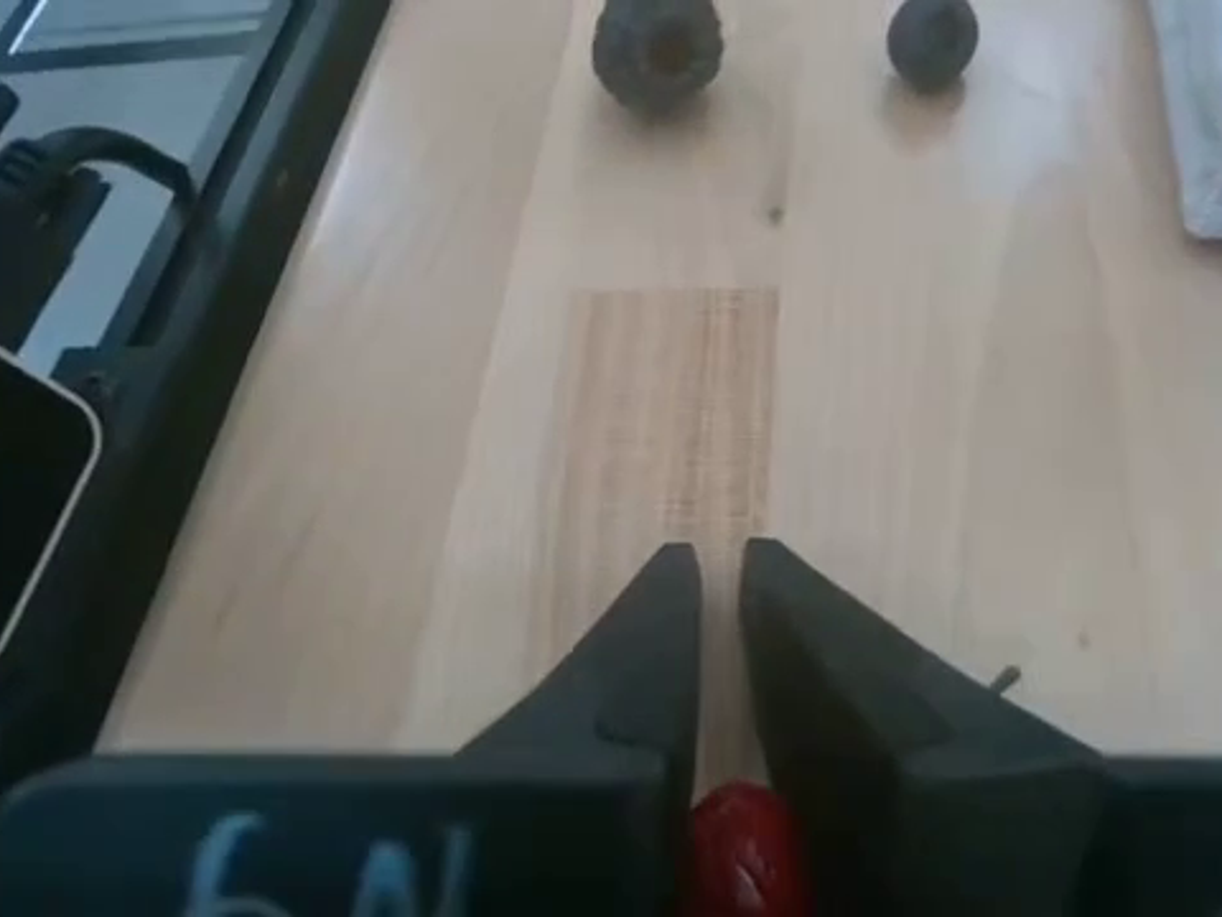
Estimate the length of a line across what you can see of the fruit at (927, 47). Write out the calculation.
Actual size: about 1.4 cm
Edge pixels: (889, 47), (976, 47)
Apparent size = 976 - 889 = 87 px
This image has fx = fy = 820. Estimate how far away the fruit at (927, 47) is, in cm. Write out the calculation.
Depth = focal length * actual size / apparent size = 820 * 1.4 / 87 = 13.2 cm
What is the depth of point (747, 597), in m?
0.097
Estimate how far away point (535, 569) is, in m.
0.112
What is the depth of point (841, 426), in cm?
11.7
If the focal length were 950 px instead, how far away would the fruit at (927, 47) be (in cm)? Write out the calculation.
Depth = focal length * actual size / apparent size = 950 * 1.4 / 87 = 15.3 cm
